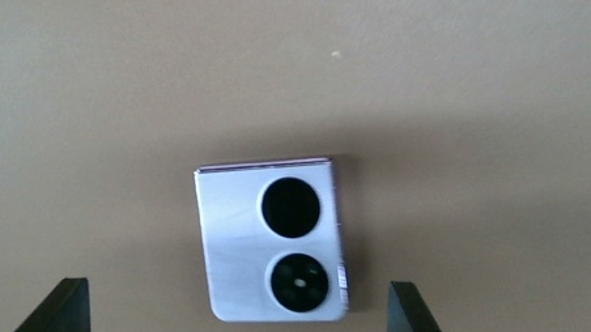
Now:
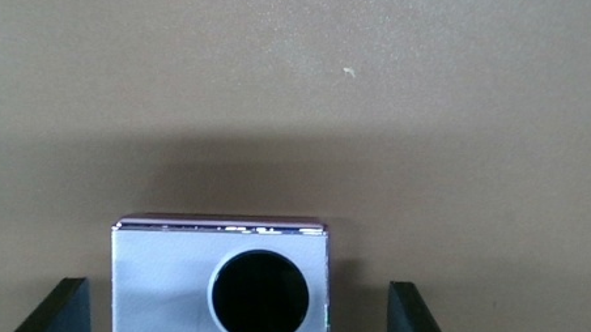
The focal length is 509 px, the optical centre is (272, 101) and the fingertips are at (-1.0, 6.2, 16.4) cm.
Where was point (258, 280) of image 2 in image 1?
[288, 197]
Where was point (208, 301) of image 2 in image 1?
[259, 213]
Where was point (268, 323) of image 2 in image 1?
[298, 224]
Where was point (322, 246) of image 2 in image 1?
[327, 170]
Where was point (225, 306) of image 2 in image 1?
[270, 215]
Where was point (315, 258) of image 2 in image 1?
[324, 179]
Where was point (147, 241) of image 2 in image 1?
[217, 178]
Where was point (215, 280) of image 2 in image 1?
[261, 199]
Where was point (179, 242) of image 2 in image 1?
[237, 177]
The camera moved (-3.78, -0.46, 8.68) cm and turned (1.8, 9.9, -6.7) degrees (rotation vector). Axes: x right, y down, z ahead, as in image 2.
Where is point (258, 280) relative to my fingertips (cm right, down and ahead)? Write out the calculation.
Same point in image 1: (288, 197)
Lens distortion: small
Corrected for the turn = (288, 197) rotated by (-1.8, -9.9, 6.7) degrees = (187, 211)
Disparity in x = 187 - 258 = -71 px
Pixels from centre = 187 - 272 = -85 px
Depth = (focal length · move right - pixels from centre · move ahead) / disparity = (509 · (-3.78) - (-85) · 8.68) / (-71) = (-1924.02 - (-737.8)) / (-71) = -1186.22 / (-71) = 16.7 cm
Right of the camera = (x - centre x) · depth / focal length = (258 - 272) · 16.7 / 509 = -0.5 cm
Down from the camera = (y - centre y) · depth / focal length = (280 - 101) · 16.7 / 509 = 5.9 cm
From the fingertips = (right, down, depth) - fingertips = (-0.5, 5.9, 16.7) - (-1.0, 6.2, 16.4) = (0.5, -0.3, 0.3) cm
Between the fingers? yes
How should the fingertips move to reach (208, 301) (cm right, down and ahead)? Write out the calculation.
Same point in image 1: (259, 213)
Lens distortion: small
Corrected for the turn = (259, 213) rotated by (-1.8, -9.9, 6.7) degrees = (155, 225)
Disparity in y = 225 - 301 = -76 px
Pixels from centre = 225 - 101 = 124 px
Depth = (focal length · move down - pixels from centre · move ahead) / disparity = (509 · (-0.46) - 124 · 8.68) / (-76) = (-234.14 - 1076.32) / (-76) = -1310.46 / (-76) = 17.2 cm
Right of the camera = (x - centre x) · depth / focal length = (208 - 272) · 17.2 / 509 = -2.2 cm
Down from the camera = (y - centre y) · depth / focal length = (301 - 101) · 17.2 / 509 = 6.8 cm
From the fingertips = (right, down, depth) - fingertips = (-2.2, 6.8, 17.2) - (-1.0, 6.2, 16.4) = (-1.2, 0.6, 0.8) cm
Between the fingers? maybe
